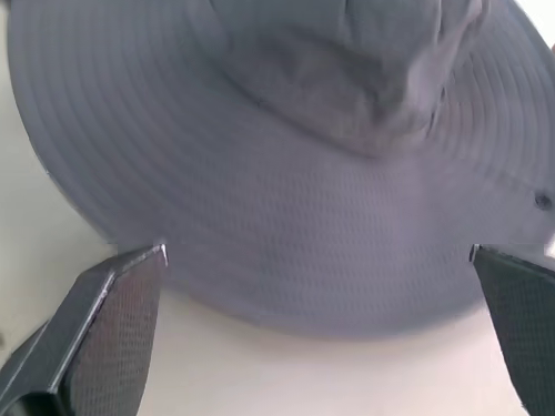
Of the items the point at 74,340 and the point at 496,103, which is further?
the point at 496,103

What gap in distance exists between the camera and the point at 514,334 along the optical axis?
0.285ft

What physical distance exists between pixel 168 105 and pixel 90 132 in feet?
0.098

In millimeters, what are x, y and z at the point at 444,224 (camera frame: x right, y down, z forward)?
(68, 7, 182)

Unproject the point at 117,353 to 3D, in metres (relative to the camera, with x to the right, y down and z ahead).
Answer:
(-0.026, 0.024, 0.070)

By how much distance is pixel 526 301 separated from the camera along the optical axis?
0.083 m

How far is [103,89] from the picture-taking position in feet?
0.525

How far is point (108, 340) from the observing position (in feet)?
0.218

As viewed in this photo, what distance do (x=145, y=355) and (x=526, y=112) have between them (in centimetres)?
21.4

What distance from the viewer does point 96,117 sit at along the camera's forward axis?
153 mm

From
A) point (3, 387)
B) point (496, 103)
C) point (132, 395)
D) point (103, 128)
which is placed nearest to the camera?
point (3, 387)

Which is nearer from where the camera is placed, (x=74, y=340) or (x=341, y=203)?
(x=74, y=340)

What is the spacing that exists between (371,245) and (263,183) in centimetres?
4.8

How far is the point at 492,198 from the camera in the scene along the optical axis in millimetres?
201

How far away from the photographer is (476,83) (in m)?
0.218

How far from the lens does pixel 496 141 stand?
21.1 cm

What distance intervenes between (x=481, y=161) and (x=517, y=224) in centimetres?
3.3

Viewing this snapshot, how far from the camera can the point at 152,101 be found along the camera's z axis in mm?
162

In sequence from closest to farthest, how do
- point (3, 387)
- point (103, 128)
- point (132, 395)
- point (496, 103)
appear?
point (3, 387) → point (132, 395) → point (103, 128) → point (496, 103)

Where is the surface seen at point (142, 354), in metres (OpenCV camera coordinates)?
(-0.026, 0.029, 0.083)

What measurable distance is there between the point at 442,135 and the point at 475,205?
35mm

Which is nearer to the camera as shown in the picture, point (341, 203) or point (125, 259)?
point (125, 259)
